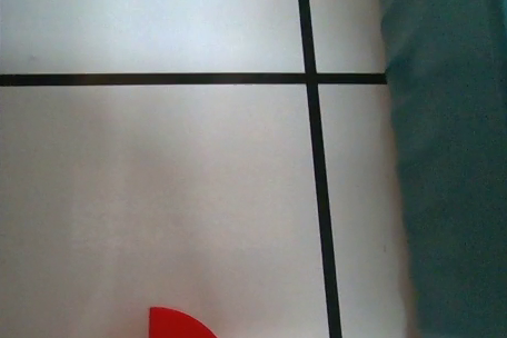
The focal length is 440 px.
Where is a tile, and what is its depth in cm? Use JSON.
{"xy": [73, 17], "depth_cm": 13.6}
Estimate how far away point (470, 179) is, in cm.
9.3
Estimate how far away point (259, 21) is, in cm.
14.3
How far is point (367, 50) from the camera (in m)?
0.145
